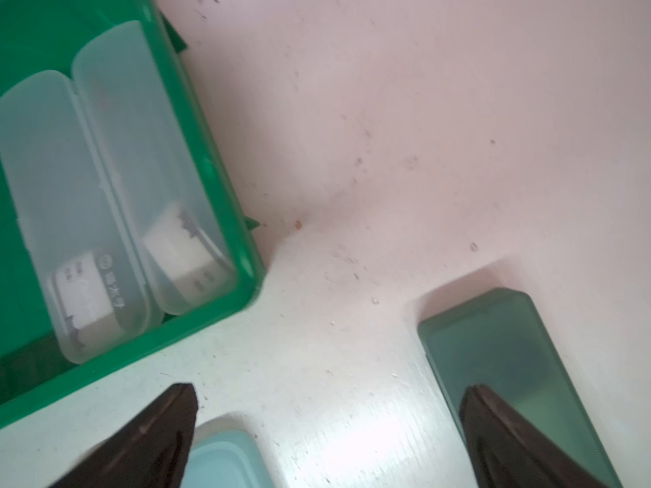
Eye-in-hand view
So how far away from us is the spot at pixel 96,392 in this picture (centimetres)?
23 centimetres
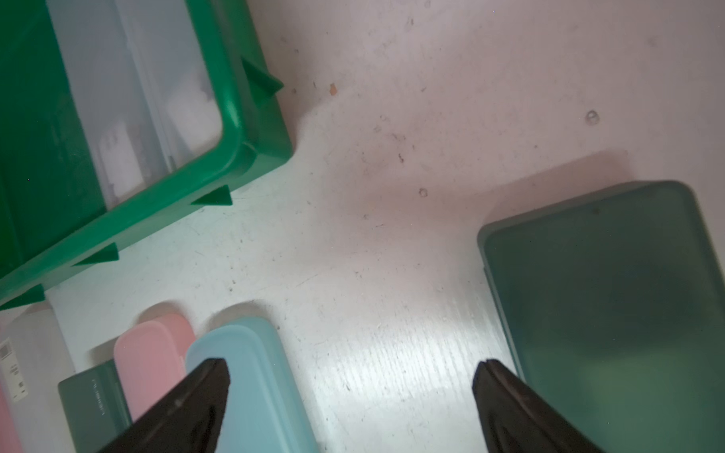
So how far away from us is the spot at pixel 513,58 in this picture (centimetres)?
13 centimetres
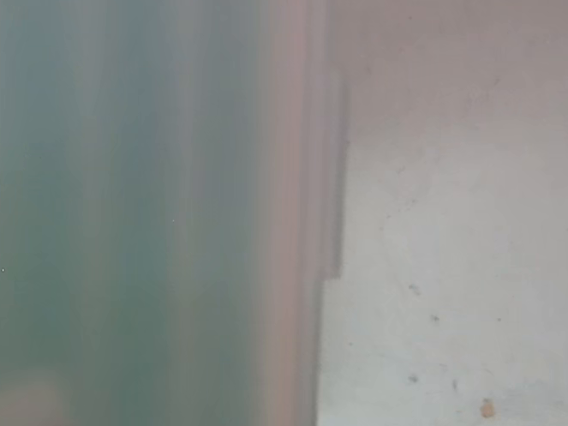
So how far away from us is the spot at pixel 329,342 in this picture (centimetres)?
24 centimetres
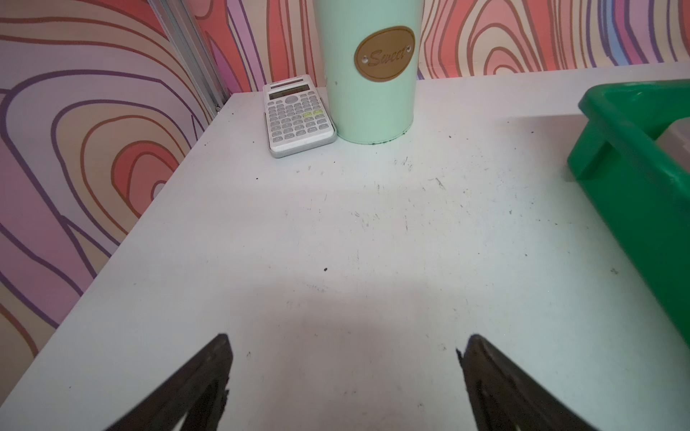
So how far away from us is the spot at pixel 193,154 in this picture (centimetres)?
31 centimetres
